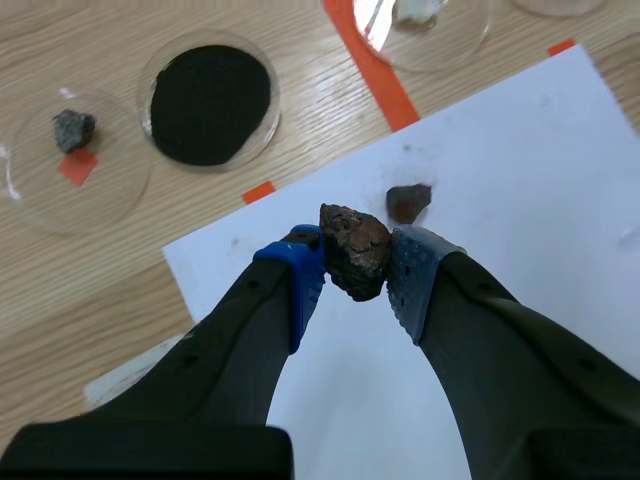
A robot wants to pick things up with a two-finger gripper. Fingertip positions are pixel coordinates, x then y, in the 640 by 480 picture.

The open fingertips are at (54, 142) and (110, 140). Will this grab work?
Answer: Yes

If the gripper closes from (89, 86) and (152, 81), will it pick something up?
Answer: No

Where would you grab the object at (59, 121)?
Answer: [[58, 169], [106, 107]]

